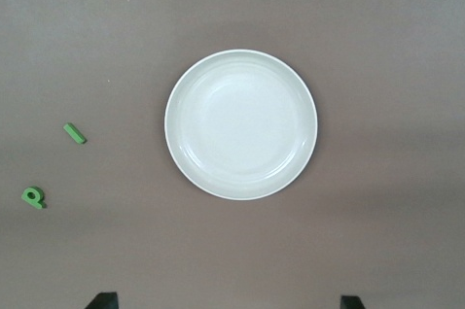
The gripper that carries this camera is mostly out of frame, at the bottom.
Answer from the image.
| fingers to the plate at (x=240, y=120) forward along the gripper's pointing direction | 0.36 m. |
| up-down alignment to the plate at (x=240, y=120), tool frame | Up by 0.08 m. |
